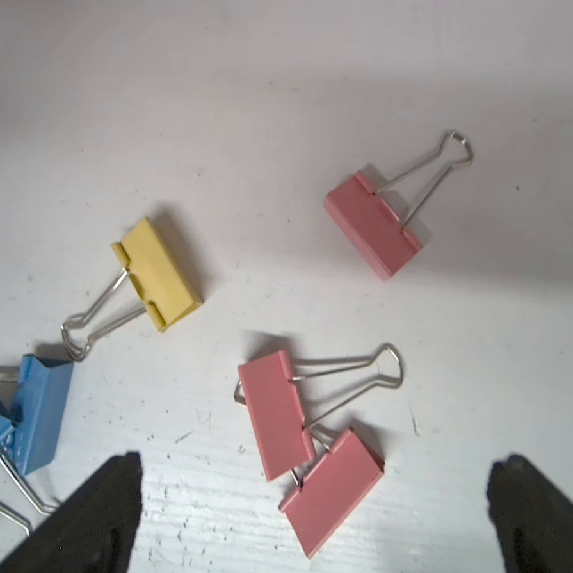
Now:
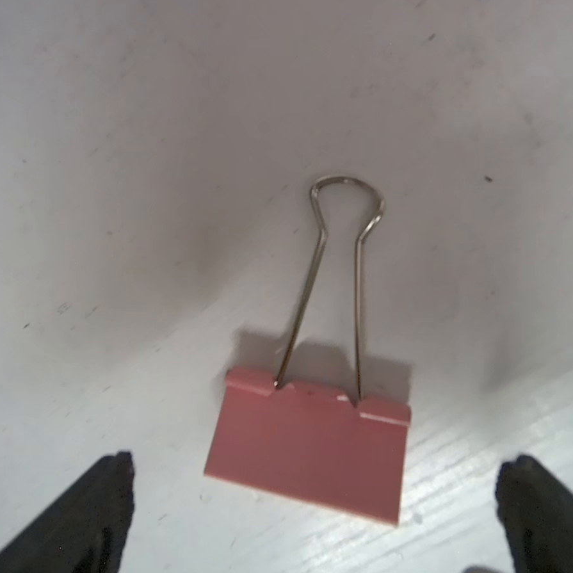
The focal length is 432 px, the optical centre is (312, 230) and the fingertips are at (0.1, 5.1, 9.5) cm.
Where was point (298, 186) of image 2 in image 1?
[441, 129]
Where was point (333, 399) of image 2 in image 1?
[393, 216]
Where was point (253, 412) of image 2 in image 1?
[357, 195]
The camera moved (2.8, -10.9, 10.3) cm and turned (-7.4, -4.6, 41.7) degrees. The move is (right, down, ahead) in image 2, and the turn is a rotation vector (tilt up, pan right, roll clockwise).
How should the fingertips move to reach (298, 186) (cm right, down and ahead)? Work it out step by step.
Match in image 1: (441, 129)
Lens distortion: small
Without the rotation = (441, 129) rotated by (7.4, 4.6, -41.7) degrees = (356, -8)
Disparity in y = -8 - 186 = -194 px
Pixels from centre = -8 - 230 = -238 px
Depth = (focal length * move down - pixels from centre * move ahead) / disparity = (432 * (-10.9) - (-238) * 10.3) / (-194) = (-4708.8 - (-2451.4)) / (-194) = -2257.4 / (-194) = 11.6 cm
Right of the camera = (x - centre x) * depth / focal length = (298 - 312) * 11.6 / 432 = -0.4 cm
Down from the camera = (y - centre y) * depth / focal length = (186 - 230) * 11.6 / 432 = -1.2 cm
From the fingertips = (right, down, depth) - fingertips = (-0.4, -1.2, 11.6) - (0.1, 5.1, 9.5) = (-0.5, -6.3, 2.1) cm
Between the fingers? no
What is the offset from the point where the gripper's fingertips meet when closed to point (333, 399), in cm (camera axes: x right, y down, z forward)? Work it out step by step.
Match in image 1: (393, 216)
Lens distortion: small
Without the rotation = (393, 216) rotated by (7.4, 4.6, -41.7) degrees = (377, 99)
Disparity in y = 99 - 399 = -300 px
Pixels from centre = 99 - 230 = -131 px
Depth = (focal length * move down - pixels from centre * move ahead) / disparity = (432 * (-10.9) - (-131) * 10.3) / (-300) = (-4708.8 - (-1349.3)) / (-300) = -3359.5 / (-300) = 11.2 cm
Right of the camera ≈ 0.5 cm
Down from the camera ≈ 4.1 cm
From the fingertips = (right, down, depth) - fingertips = (0.5, 4.1, 11.2) - (0.1, 5.1, 9.5) = (0.4, -1.0, 1.7) cm
Between the fingers? no
